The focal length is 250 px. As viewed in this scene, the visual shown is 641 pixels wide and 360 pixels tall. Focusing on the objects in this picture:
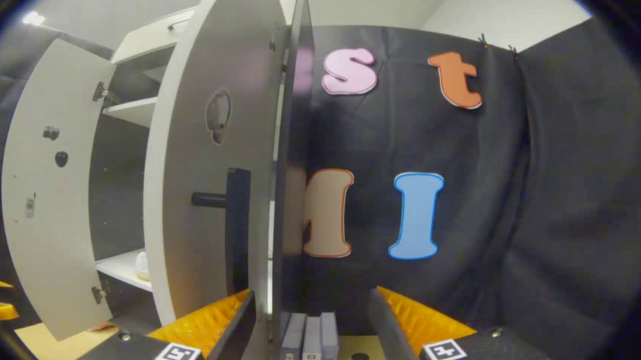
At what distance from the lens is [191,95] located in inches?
4.87

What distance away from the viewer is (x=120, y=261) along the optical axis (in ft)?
1.47

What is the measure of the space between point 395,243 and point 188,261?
69.5cm

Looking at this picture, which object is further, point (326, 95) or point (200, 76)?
point (326, 95)

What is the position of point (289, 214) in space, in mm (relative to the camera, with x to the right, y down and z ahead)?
(-52, 67, 401)

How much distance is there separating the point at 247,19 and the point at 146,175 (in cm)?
19.8

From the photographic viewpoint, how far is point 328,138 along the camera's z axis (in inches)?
29.86

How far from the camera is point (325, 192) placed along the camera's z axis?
0.75m

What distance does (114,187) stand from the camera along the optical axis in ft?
1.57

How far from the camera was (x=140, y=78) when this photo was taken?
0.50 meters

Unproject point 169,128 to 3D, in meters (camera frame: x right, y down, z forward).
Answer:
(-0.080, -0.033, 0.107)

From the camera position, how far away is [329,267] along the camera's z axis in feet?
2.45

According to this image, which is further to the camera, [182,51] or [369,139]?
[369,139]

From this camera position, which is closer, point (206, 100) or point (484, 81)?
point (206, 100)

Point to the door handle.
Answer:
[234,214]

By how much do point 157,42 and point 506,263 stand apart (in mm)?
1333

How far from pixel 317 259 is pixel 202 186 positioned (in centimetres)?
67.5

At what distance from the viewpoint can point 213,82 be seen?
0.15m
